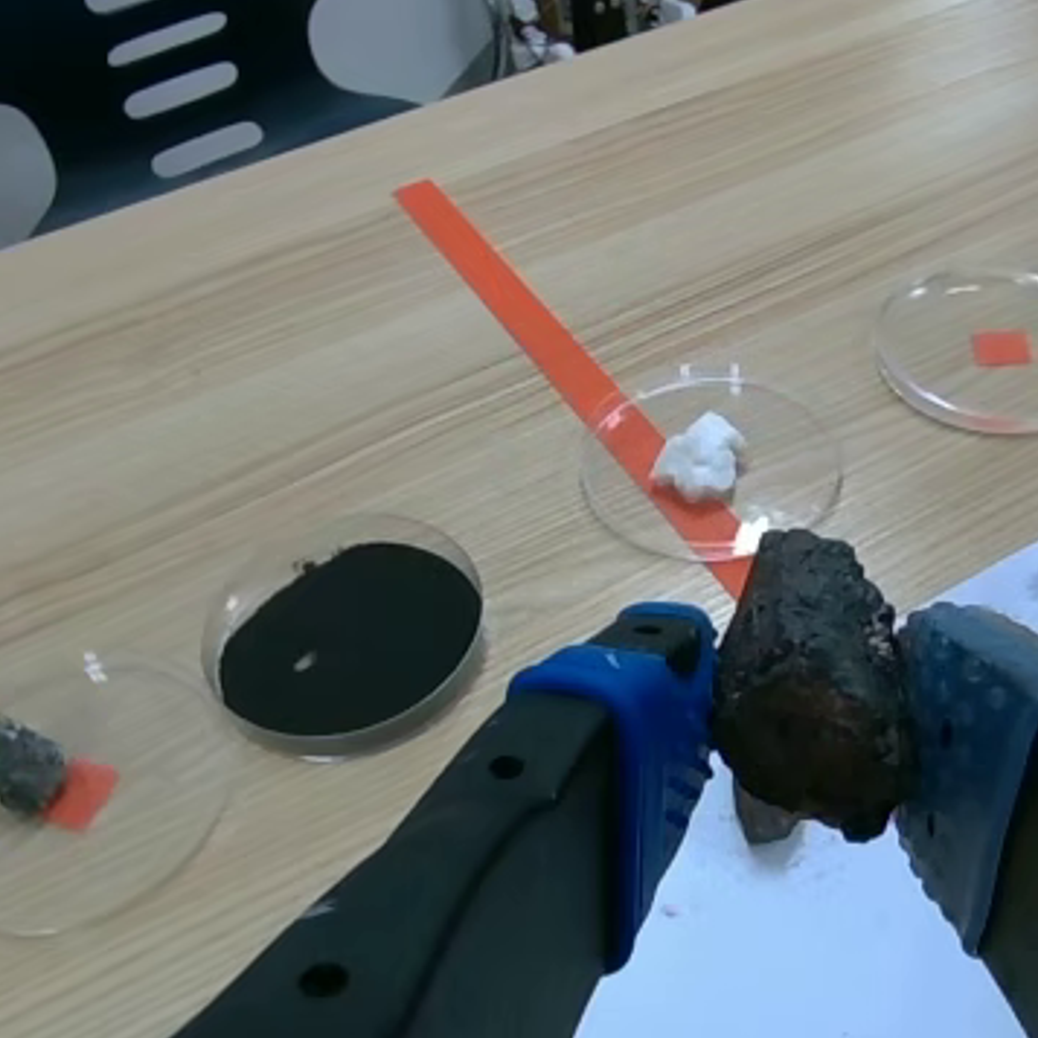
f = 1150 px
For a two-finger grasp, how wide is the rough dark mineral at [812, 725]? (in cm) 2.2
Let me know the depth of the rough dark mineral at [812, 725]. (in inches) 5.1
